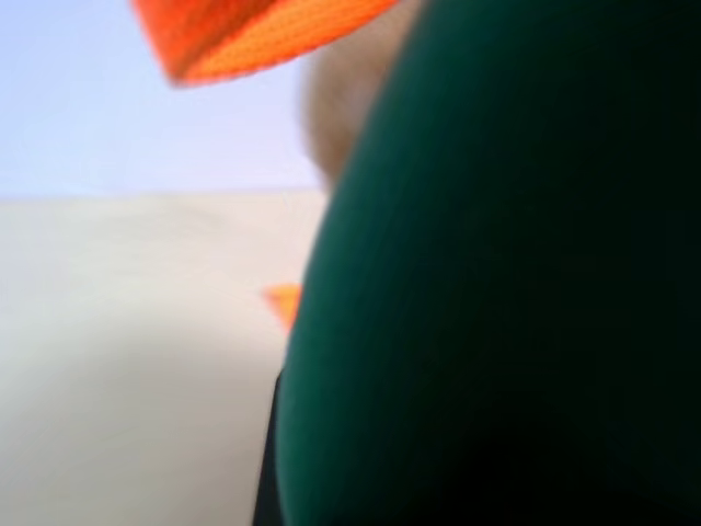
Given the surface at column 570, row 277 and the surface at column 423, row 132, the farther one from the lens is the surface at column 423, row 132.
By my estimate, the backpack at column 492, row 273 is 2.7 inches from the camera.
From the lens, the surface at column 199, row 330 is about 12.1 inches away.
Between the surface at column 52, row 395 and the surface at column 487, row 363, the greater distance from the camera belongs to the surface at column 52, row 395.
The estimated depth of the surface at column 500, row 199 from the camera is 2.8 inches.
The estimated depth of the surface at column 540, row 187 from the camera is 2.6 inches.
